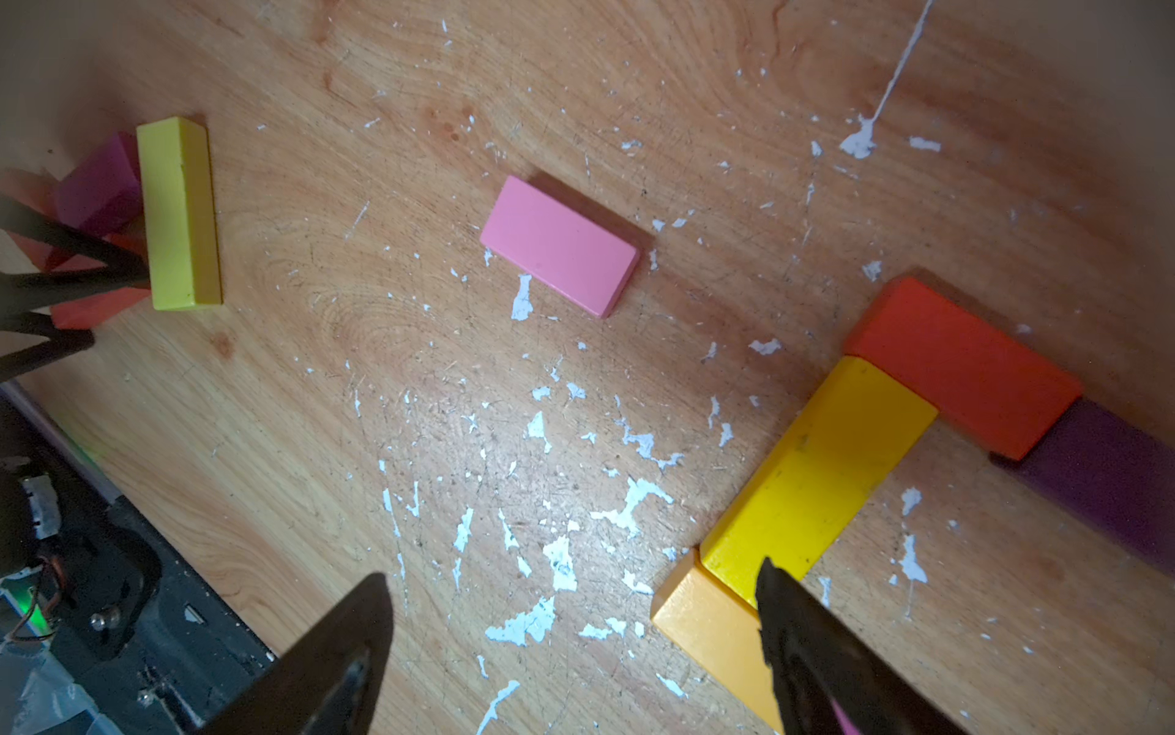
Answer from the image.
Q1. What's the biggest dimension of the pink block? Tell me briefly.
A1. Somewhere around 6.2 centimetres.

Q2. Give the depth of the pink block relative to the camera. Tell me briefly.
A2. Close to 16.2 centimetres.

